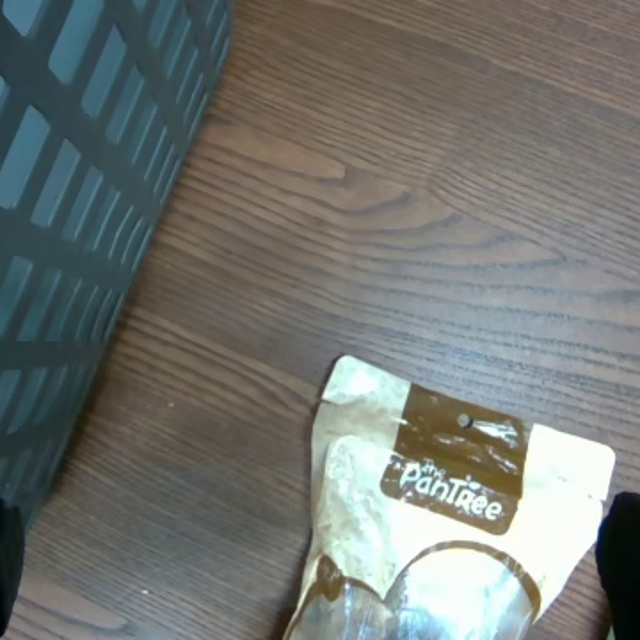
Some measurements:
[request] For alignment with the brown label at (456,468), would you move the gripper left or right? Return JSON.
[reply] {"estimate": "right"}
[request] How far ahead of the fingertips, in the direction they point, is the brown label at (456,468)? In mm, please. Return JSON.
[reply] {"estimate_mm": 167}
